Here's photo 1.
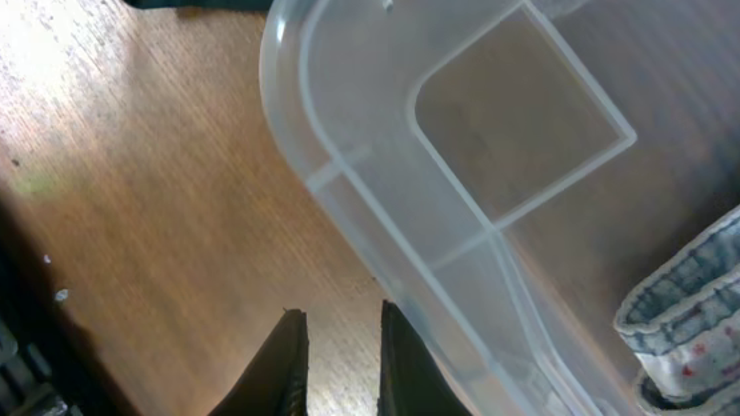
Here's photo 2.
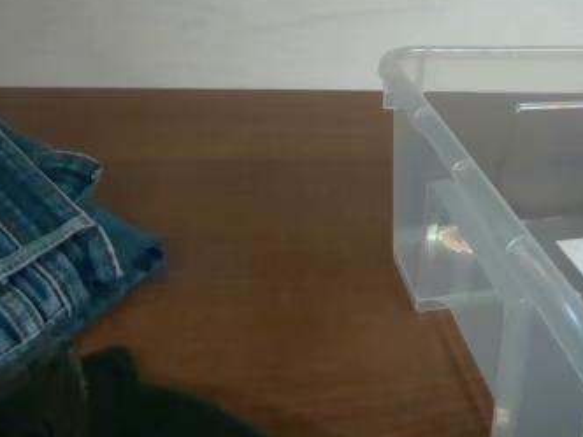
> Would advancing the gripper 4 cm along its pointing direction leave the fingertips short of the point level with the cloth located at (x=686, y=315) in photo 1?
yes
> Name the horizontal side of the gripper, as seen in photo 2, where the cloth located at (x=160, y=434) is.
left
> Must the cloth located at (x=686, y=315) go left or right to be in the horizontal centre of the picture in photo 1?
left
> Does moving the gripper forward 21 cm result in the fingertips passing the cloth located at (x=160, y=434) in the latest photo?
yes
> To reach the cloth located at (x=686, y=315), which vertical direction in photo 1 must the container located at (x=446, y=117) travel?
down
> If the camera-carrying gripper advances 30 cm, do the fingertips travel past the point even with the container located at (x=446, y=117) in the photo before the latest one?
yes
